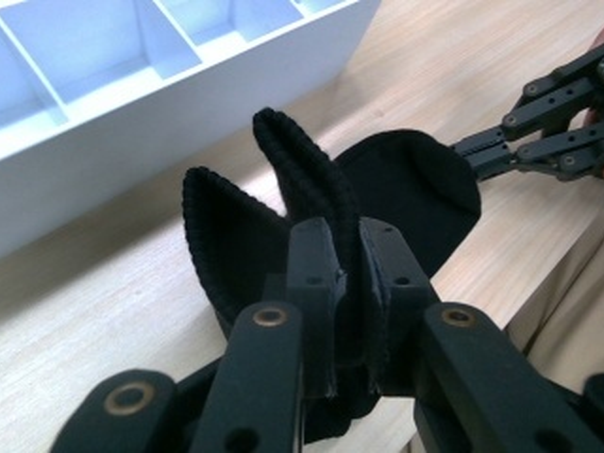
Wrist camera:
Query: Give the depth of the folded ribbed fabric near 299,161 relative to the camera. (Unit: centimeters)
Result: 12.9 cm
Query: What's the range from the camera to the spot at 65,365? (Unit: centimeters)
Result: 17.8 cm
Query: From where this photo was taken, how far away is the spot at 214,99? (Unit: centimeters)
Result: 18.2 cm
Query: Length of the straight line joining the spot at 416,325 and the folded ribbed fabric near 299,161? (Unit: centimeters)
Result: 7.0 cm
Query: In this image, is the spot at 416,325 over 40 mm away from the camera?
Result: yes
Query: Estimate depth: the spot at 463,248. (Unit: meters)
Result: 0.258 m
